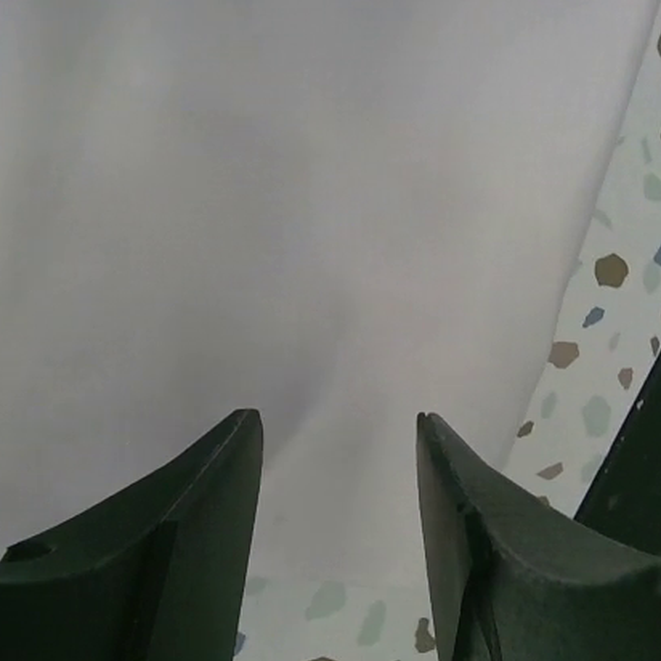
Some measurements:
By how much, and which way, is the white cloth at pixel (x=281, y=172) off to the side of the gripper?
left: 20 mm
What forward advance puts the fingertips level with the white cloth?
87 mm
